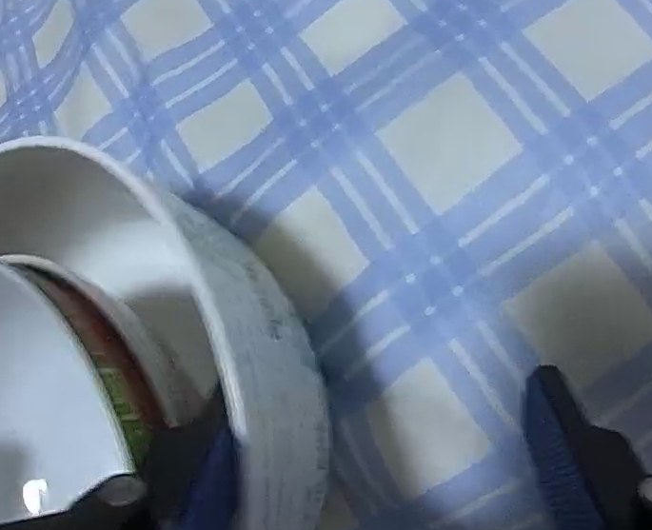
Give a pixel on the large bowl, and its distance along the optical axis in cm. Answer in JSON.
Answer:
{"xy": [273, 386], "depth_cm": 11.9}

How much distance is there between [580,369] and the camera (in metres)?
0.128

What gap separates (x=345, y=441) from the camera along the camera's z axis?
0.148 metres

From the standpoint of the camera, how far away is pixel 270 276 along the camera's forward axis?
155 millimetres

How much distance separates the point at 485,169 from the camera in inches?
5.70

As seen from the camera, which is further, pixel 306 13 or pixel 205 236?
pixel 306 13

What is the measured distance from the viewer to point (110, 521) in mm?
75

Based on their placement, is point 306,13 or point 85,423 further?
point 306,13

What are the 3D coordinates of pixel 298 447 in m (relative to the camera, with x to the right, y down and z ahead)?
(-0.006, 0.039, 0.123)

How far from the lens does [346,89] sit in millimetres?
166

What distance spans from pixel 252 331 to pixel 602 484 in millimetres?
72

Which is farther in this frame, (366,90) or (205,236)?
(366,90)

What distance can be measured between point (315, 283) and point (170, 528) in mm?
88

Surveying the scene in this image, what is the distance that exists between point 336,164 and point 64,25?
6.04 inches

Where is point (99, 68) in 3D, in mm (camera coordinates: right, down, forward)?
(-89, -73, 205)

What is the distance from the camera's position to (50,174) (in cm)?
14.1

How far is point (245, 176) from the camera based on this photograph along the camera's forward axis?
17.1cm

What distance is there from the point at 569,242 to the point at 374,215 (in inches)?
2.00
